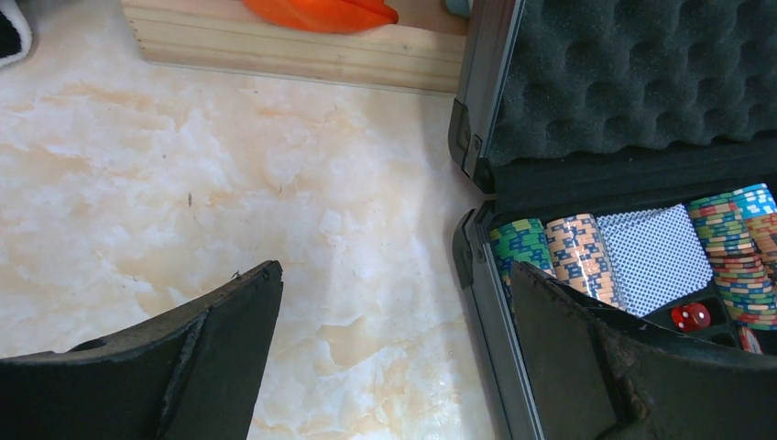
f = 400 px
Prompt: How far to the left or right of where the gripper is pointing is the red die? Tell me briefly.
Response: About 229 mm right.

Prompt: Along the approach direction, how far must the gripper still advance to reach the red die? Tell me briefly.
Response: About 58 mm.

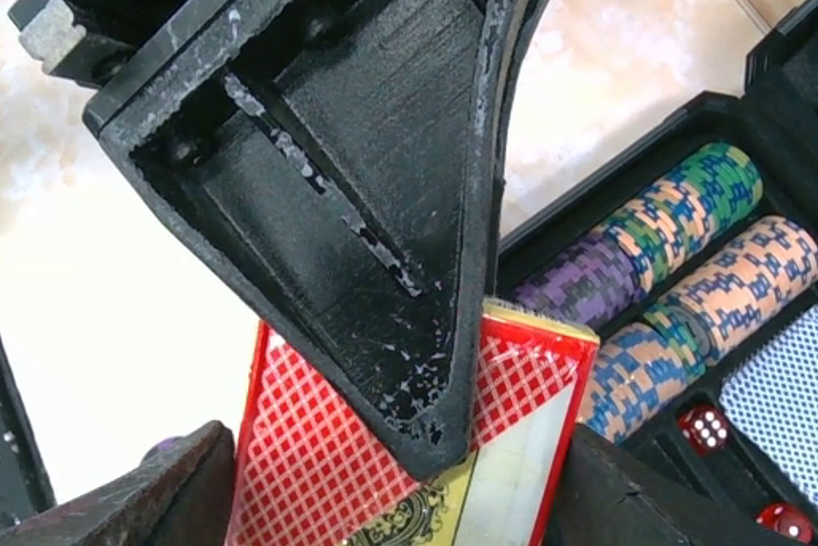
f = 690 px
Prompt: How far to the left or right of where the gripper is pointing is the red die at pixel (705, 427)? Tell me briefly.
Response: About 137 mm right.

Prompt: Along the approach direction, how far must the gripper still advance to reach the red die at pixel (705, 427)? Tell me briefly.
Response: About 93 mm.

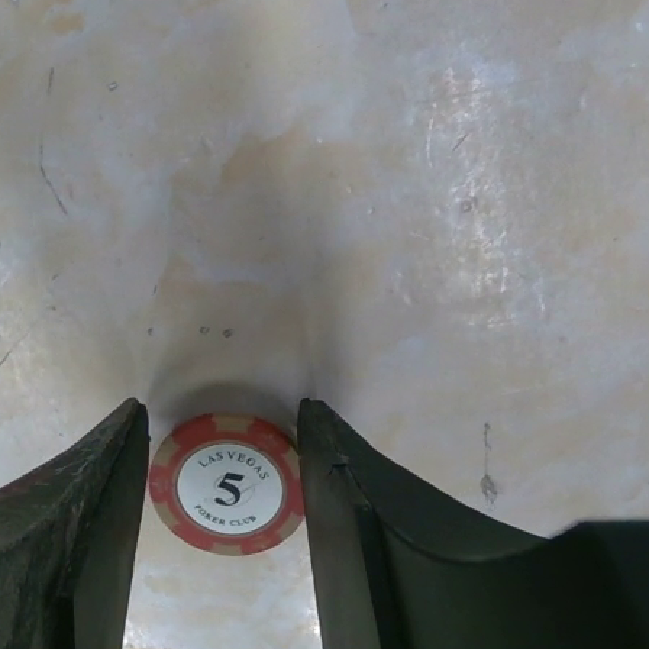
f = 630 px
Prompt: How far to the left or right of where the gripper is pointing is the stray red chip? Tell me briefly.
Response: About 1 mm left.

